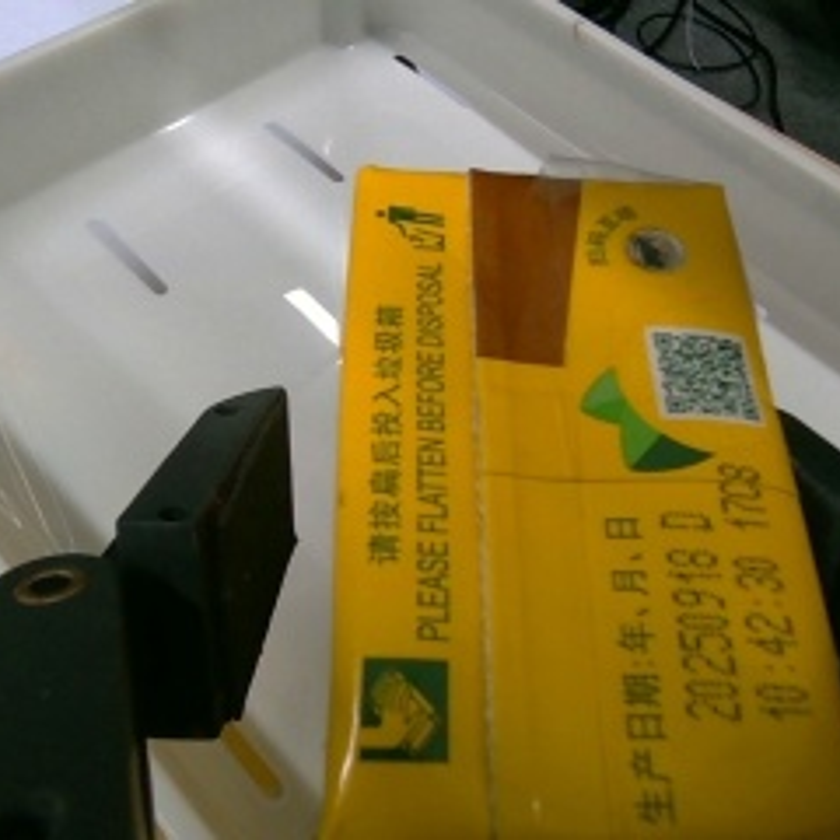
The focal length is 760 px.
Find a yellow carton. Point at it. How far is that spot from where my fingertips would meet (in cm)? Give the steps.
Where the fingertips would meet: at (482, 464), depth ≈ 11.2 cm
Yellow carton: at (586, 680), depth ≈ 5.4 cm
Ahead = object depth - fingertip depth = 5.4 - 11.2 = -5.8 cm
Right of the fingertips ≈ 0.3 cm
Down from the fingertips ≈ 1.2 cm
Distance = √(ahead² + right² + down²) = √((-5.8)² + 0.3² + 1.2²) = 5.9 cm
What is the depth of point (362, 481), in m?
0.060
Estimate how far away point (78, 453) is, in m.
0.179
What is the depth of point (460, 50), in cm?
24.9
